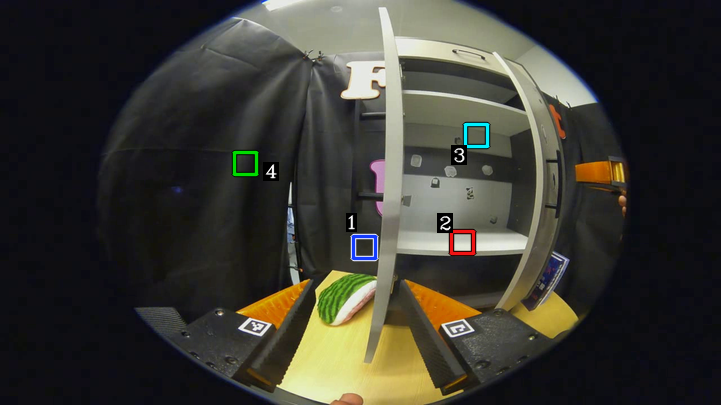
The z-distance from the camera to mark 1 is 0.794 meters.
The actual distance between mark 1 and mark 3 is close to 0.720 meters.
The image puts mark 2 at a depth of 0.413 meters.
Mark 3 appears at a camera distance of 0.536 meters.
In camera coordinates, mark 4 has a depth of 0.457 meters.
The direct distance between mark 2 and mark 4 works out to 0.672 meters.
